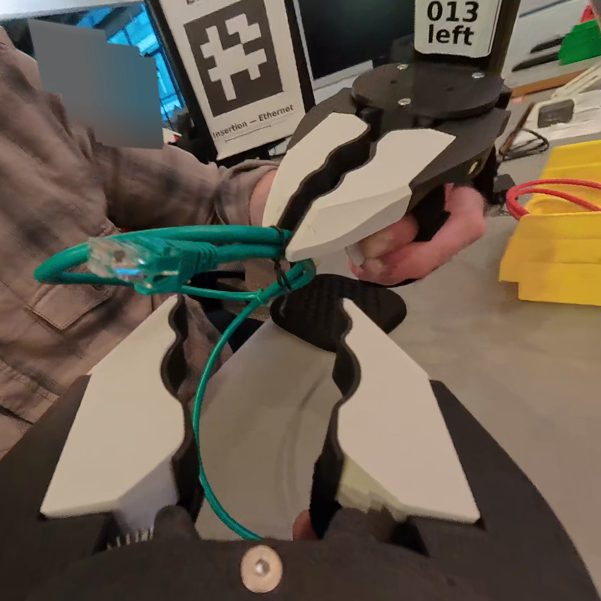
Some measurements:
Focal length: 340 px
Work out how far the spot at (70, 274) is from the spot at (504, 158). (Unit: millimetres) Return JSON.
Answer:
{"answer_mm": 1102}
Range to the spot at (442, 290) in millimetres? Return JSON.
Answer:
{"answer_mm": 466}
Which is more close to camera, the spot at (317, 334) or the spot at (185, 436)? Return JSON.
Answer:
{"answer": "spot at (185, 436)"}
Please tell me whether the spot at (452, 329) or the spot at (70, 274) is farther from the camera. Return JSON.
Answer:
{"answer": "spot at (452, 329)"}
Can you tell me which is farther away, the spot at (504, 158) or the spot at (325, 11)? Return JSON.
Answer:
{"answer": "spot at (325, 11)"}
